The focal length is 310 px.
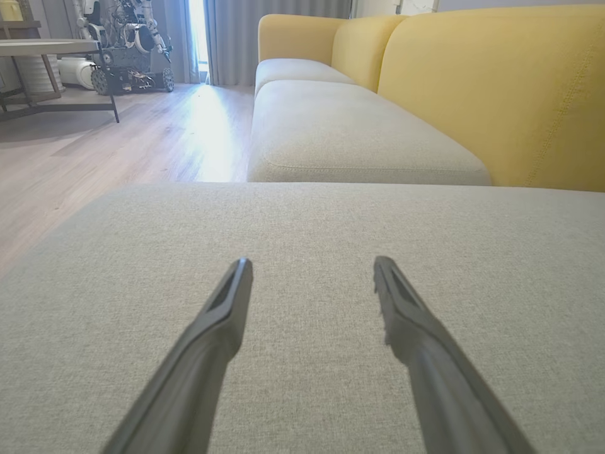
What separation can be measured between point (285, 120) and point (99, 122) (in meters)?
1.77

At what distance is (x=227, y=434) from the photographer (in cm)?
17.5

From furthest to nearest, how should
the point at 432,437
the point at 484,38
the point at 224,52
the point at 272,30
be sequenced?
the point at 224,52, the point at 272,30, the point at 484,38, the point at 432,437

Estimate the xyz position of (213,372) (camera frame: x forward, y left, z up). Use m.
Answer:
(0.070, 0.021, -0.034)

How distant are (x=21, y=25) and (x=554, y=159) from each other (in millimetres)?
3173

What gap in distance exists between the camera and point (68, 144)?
5.395ft

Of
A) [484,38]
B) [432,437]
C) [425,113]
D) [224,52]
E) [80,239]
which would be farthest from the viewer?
[224,52]

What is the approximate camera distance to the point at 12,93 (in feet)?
7.19

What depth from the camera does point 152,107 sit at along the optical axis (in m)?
2.41

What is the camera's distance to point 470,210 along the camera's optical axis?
40.7 centimetres

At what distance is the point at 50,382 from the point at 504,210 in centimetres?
50.9

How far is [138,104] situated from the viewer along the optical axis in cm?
249.0

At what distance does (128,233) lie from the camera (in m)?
0.34

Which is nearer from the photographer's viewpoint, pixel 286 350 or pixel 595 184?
pixel 286 350

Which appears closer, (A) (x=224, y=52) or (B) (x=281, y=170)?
(B) (x=281, y=170)

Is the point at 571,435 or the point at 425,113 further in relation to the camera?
the point at 425,113

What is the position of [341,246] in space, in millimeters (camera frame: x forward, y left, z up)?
(322, -41, -20)

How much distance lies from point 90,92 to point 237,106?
1380mm

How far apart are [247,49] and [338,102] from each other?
280.8cm

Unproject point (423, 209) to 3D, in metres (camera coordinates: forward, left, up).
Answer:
(0.402, -0.159, 0.024)

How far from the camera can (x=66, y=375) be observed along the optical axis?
20.1cm

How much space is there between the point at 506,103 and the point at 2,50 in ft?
6.89

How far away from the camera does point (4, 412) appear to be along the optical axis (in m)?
0.18
